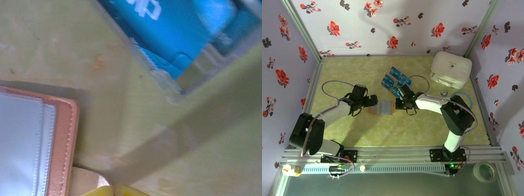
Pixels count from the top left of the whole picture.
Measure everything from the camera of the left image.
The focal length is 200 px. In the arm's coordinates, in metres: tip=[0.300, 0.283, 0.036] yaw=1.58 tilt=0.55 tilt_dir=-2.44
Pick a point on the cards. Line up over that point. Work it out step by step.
Cards: at (175, 30)
Where the gripper would land: (128, 178)
Error right in the picture ~ 0.030 m
Error up in the picture ~ 0.068 m
Picture right, in the arm's axes = (cos(yaw), sin(yaw)) = (cos(1.58), sin(1.58)) = (-0.009, 1.000)
Picture up, in the arm's axes = (-sin(yaw), cos(yaw)) = (-1.000, -0.009)
Move = error right * picture right + error up * picture up = 0.030 * (-0.009, 1.000) + 0.068 * (-1.000, -0.009) = (-0.068, 0.029) m
Target = tip + move = (0.300, 0.283) + (-0.068, 0.029) = (0.232, 0.312) m
Distance to move = sqrt((-0.068)**2 + 0.029**2) = 0.074 m
Lined up already (within 0.02 m)? 0.074 >= 0.02, so no
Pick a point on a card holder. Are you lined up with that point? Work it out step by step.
Card holder: at (12, 152)
Where the gripper would land: (128, 178)
Error right in the picture ~ -0.074 m
Error up in the picture ~ 0.014 m
Picture right, in the arm's axes = (cos(yaw), sin(yaw)) = (cos(1.58), sin(1.58)) = (-0.009, 1.000)
Picture up, in the arm's axes = (-sin(yaw), cos(yaw)) = (-1.000, -0.009)
Move = error right * picture right + error up * picture up = -0.074 * (-0.009, 1.000) + 0.014 * (-1.000, -0.009) = (-0.013, -0.074) m
Target = tip + move = (0.300, 0.283) + (-0.013, -0.074) = (0.287, 0.209) m
Distance to move = sqrt((-0.013)**2 + (-0.074)**2) = 0.075 m
Lined up (within 0.02 m)? 0.075 >= 0.02, so no
